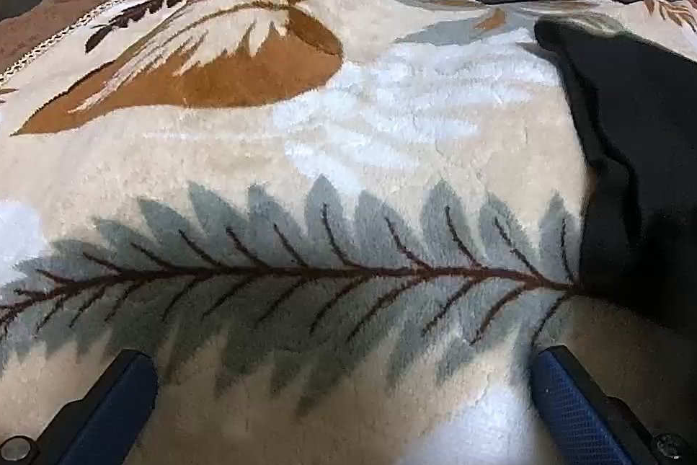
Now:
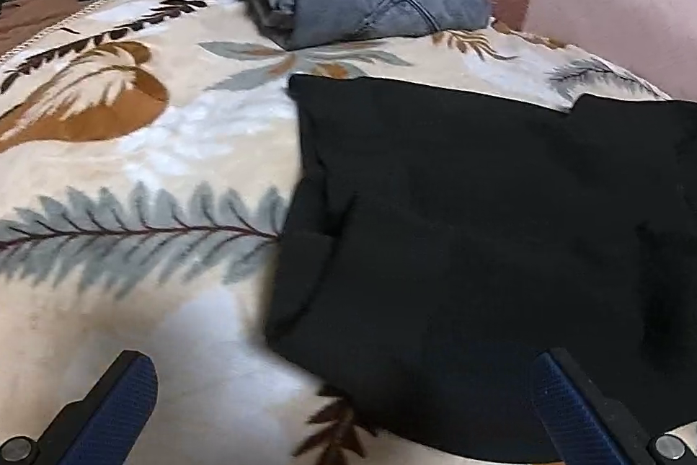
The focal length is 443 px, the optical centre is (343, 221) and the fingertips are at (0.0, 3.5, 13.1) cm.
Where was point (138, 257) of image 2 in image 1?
[339, 325]
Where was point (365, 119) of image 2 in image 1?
[644, 95]
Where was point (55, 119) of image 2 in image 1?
[165, 74]
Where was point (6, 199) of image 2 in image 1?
[79, 202]
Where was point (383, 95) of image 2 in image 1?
[650, 64]
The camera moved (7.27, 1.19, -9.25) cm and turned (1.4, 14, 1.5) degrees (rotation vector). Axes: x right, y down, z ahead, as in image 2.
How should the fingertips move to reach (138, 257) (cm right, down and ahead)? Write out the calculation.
In image 1: (339, 325)
Lens distortion: too large to triangulate
Depth ≈ 20.0 cm
Right of the camera ≈ -10.0 cm
Down from the camera ≈ 1.8 cm
From the fingertips = (right, down, depth) - fingertips = (-10.0, 1.8, 20.0) - (0.0, 3.5, 13.1) = (-10.0, -1.7, 6.9) cm
Between the fingers? no
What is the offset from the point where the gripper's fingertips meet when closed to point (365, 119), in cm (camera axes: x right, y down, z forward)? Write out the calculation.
In image 1: (644, 95)
Lens distortion: too large to triangulate
Depth ≈ 27.1 cm
Right of the camera ≈ 1.4 cm
Down from the camera ≈ -6.4 cm
From the fingertips = (right, down, depth) - fingertips = (1.4, -6.4, 27.1) - (0.0, 3.5, 13.1) = (1.4, -9.9, 14.0) cm
Between the fingers? no
